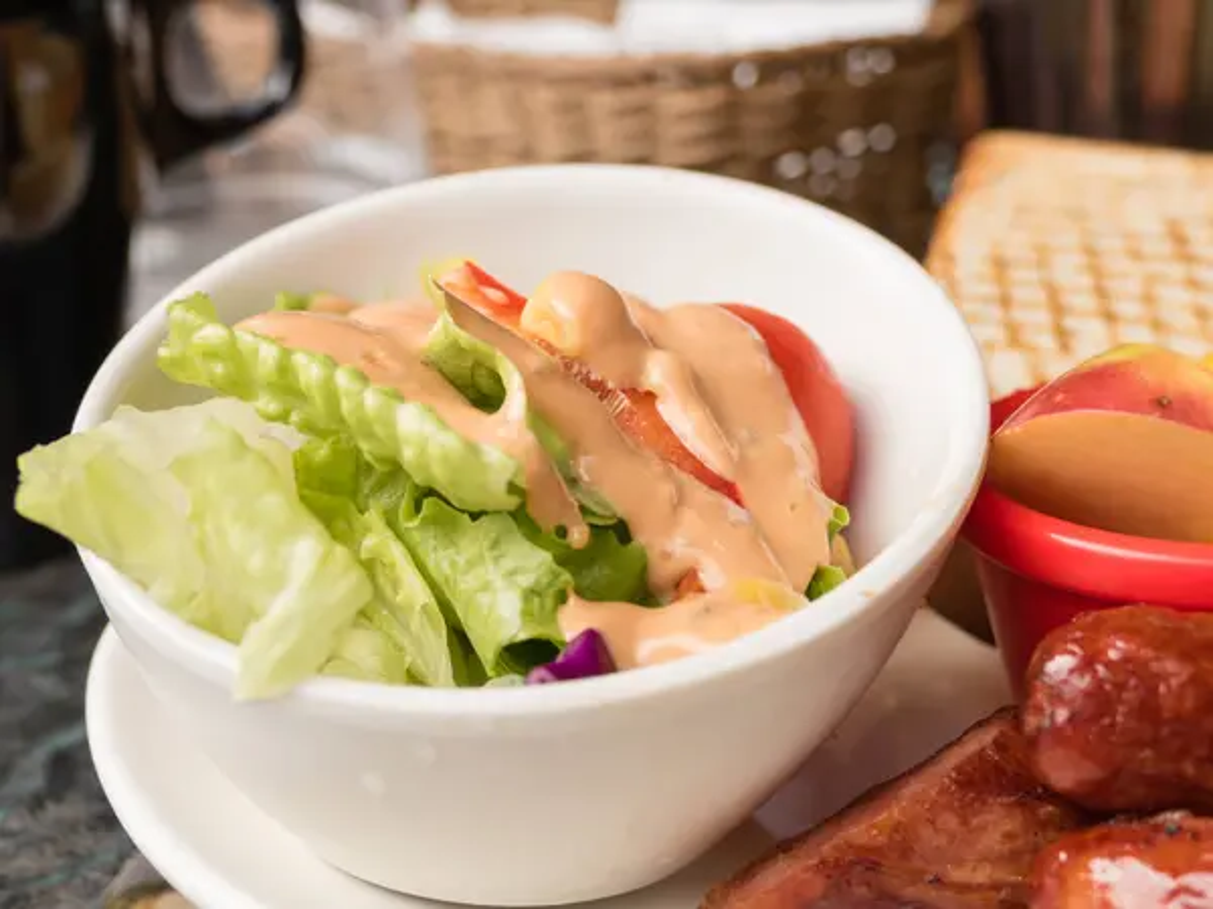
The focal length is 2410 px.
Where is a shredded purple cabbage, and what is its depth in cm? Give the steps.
Pixel: (577, 661)
Opposite edges: (526, 681), (607, 649)
Size in pixels = √((607 - 526)² + (681 - 649)²) = 87 px
Physical size ≈ 1.1 cm
Depth = focal length × physical size / size in pixels = 2410 × 1.1 / 87 = 30.5 cm
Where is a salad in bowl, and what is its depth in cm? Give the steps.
Pixel: (465, 483)
Opposite edges: (17, 501), (848, 471)
Size in pixels = √((848 - 17)² + (501 - 471)²) = 832 px
Physical size ≈ 11.0 cm
Depth = focal length × physical size / size in pixels = 2410 × 11.0 / 832 = 31.9 cm
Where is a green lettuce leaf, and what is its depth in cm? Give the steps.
Pixel: (334, 405)
Opposite edges: (168, 328), (520, 497)
Size in pixels = √((520 - 168)² + (497 - 328)²) = 390 px
Physical size ≈ 5.1 cm
Depth = focal length × physical size / size in pixels = 2410 × 5.1 / 390 = 31.5 cm
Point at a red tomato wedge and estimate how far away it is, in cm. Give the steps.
Pixel: (613, 396)
Opposite edges: (451, 271), (738, 501)
Size in pixels = √((738 - 451)² + (501 - 271)²) = 368 px
Physical size ≈ 5.1 cm
Depth = focal length × physical size / size in pixels = 2410 × 5.1 / 368 = 33.4 cm
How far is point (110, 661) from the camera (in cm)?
36.2
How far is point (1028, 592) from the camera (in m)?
0.35
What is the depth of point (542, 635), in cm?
30.7
